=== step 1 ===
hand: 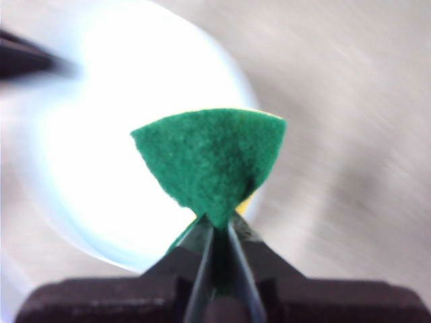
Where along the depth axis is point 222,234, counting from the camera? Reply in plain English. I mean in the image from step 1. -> The range from the camera to point 222,234 is 11.6 centimeters.
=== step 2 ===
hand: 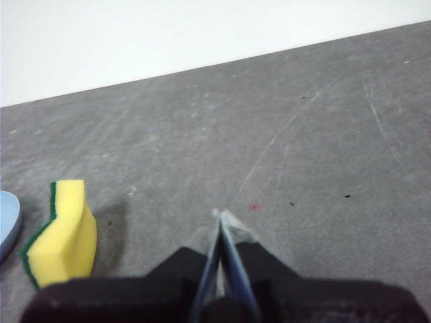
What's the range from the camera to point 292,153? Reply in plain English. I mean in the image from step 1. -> Point 292,153 has a depth from the camera of 30.6 centimeters.
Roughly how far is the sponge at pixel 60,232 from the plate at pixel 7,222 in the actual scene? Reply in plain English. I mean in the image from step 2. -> The distance from the sponge at pixel 60,232 to the plate at pixel 7,222 is 16.1 centimeters.
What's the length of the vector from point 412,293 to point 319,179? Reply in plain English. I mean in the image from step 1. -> In the real scene, point 412,293 and point 319,179 are separated by 23.9 centimeters, point to point.
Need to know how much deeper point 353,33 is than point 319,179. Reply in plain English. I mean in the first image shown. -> The depth gap between point 319,179 and the farther point 353,33 is 4.5 centimeters.
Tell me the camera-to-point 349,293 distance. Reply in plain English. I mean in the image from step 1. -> Relative to the camera, point 349,293 sits at a depth of 5.6 centimeters.
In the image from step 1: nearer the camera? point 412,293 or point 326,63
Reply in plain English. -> Comparing point 412,293 and point 326,63, the smaller distance from the camera belongs to point 412,293.
